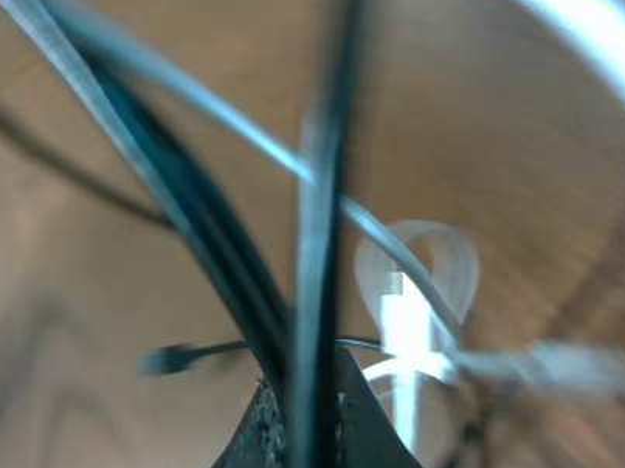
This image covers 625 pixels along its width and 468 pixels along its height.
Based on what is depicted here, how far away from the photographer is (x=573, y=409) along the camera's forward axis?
0.722 ft

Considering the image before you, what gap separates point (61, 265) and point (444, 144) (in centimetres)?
32.7

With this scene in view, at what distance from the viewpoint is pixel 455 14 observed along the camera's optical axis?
15.49 inches

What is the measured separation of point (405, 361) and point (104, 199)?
319mm

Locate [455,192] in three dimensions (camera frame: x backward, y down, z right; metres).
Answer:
(-0.303, -0.025, 0.086)

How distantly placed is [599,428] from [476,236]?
110 mm

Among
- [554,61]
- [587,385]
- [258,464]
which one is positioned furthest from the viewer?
[554,61]

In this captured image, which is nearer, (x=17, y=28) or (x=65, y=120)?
(x=65, y=120)

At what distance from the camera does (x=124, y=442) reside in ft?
0.999

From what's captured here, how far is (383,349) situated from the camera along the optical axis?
270 mm

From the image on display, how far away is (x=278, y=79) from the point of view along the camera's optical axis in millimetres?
443

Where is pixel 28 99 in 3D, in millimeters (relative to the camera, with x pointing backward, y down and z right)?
(-651, -178, -376)

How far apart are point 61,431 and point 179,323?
0.336 ft

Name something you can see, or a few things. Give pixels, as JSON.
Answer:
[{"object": "white cable", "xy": [411, 302]}, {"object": "black cable", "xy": [314, 248]}]

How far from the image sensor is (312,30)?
1.528 feet

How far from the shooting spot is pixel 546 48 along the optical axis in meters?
0.336

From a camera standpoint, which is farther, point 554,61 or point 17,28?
point 17,28

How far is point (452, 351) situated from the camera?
254mm
